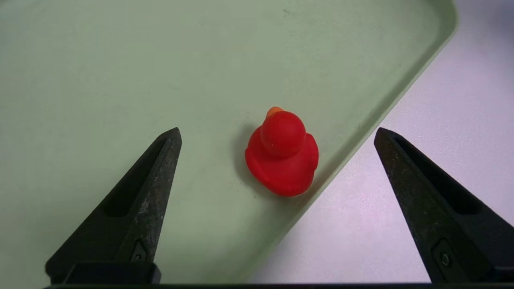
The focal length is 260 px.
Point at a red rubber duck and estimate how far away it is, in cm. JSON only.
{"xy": [281, 153], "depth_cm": 15.0}
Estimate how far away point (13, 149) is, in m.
0.167
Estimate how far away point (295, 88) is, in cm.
19.9
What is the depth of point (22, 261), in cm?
15.1
